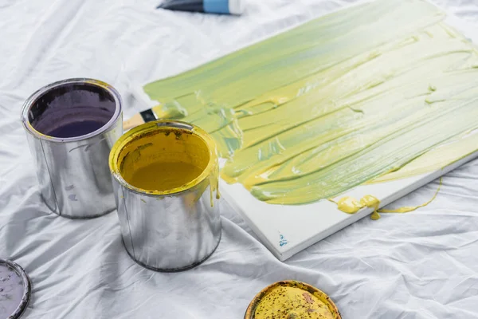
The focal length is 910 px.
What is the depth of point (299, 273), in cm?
92.1
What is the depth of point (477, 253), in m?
0.939
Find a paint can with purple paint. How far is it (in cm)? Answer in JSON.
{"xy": [74, 143], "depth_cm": 91.5}
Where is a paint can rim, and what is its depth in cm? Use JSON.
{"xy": [158, 128], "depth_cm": 93.1}
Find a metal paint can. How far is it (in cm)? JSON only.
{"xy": [166, 194], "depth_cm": 85.9}
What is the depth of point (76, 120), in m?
0.992
